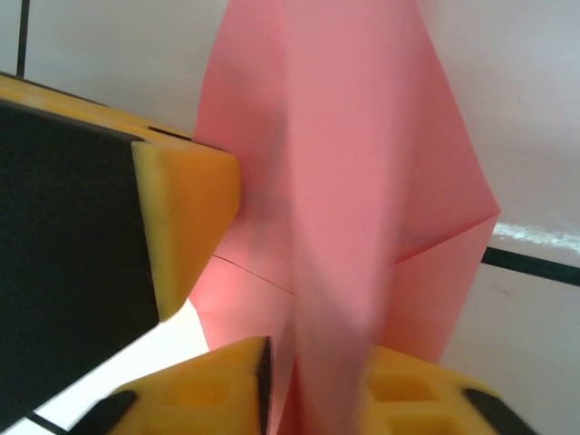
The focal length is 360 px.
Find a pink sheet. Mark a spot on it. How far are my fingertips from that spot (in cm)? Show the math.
Where the fingertips would meet: pixel (297, 353), depth ≈ 9.3 cm
Pink sheet: pixel (369, 206), depth ≈ 8.8 cm
Forward = object depth - fingertip depth = 8.8 - 9.3 = -0.5 cm
Right of the fingertips ≈ 1.7 cm
Down from the fingertips ≈ -3.8 cm
Total distance = √(forward² + right² + down²) = √((-0.5)² + 1.7² + (-3.8)²) = 4.2 cm
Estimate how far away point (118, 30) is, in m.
0.108
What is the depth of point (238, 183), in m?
0.094
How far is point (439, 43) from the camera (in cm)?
8.0
